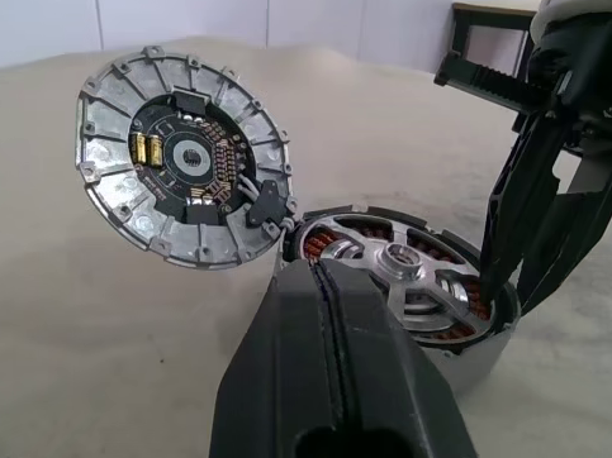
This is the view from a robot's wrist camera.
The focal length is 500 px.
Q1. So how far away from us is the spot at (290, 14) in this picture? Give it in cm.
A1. 87.8 cm

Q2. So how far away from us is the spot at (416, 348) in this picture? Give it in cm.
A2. 7.0 cm

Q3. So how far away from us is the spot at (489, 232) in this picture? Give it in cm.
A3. 18.5 cm

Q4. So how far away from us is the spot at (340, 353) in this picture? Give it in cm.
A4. 6.5 cm

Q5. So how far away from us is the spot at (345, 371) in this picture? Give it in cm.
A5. 6.3 cm

